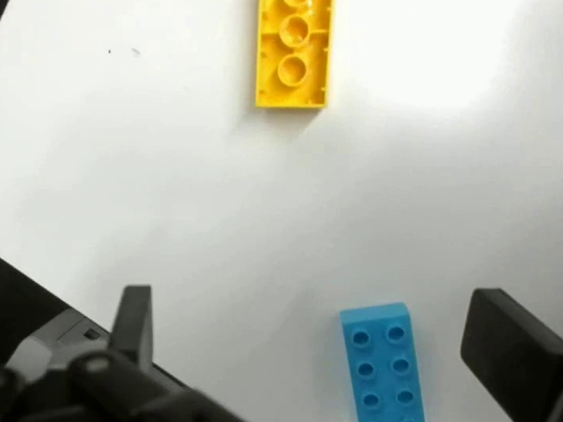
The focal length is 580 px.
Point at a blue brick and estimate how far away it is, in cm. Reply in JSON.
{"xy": [374, 325], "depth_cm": 27.3}
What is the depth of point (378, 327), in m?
0.272
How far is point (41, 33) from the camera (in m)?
0.293
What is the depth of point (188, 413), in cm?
9.1
